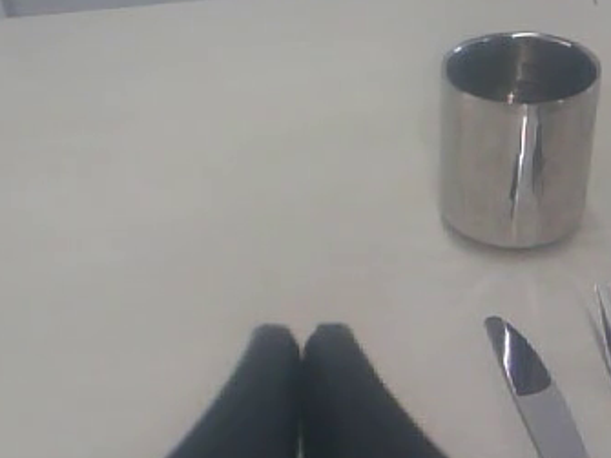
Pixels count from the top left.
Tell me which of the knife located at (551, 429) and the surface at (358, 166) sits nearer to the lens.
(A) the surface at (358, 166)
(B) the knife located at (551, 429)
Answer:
B
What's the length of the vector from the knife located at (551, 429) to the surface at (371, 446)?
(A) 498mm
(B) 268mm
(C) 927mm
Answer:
B
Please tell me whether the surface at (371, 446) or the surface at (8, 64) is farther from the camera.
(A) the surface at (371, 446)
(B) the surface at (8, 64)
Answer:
B
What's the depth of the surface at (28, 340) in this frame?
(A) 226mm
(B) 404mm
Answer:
B
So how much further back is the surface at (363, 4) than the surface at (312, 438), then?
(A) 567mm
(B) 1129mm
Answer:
A
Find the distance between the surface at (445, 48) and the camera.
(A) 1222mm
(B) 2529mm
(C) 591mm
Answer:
C
